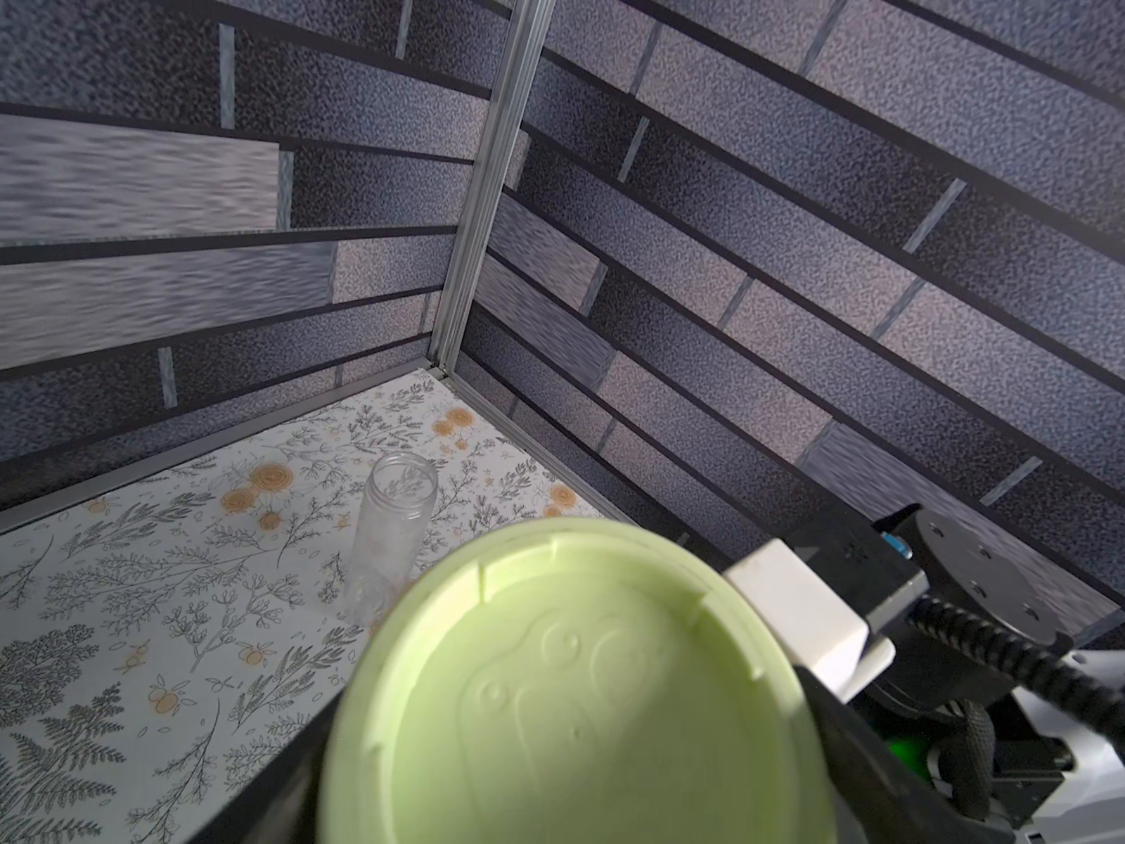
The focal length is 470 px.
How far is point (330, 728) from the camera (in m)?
0.076
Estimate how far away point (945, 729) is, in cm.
19.1
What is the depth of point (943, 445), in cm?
53.9
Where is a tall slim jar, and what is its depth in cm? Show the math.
Location: (399, 526)
Edges: (355, 531), (420, 547)
Span in pixels = √((420 - 355)² + (547 - 531)²) = 67 px
Real span ≈ 5.3 cm
Depth = focal length · real span / span in pixels = 470 · 5.3 / 67 = 37.2 cm
